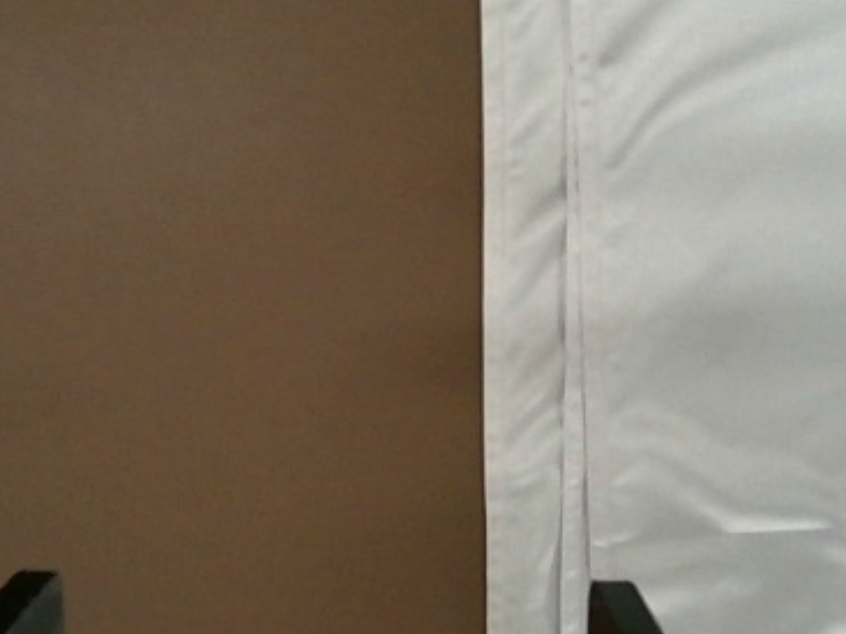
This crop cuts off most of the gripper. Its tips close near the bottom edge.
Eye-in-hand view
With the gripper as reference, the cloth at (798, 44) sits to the right.
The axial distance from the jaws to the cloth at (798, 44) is 29.4 centimetres.
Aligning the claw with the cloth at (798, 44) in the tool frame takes 21.7 centimetres to the right and 15.6 centimetres up.
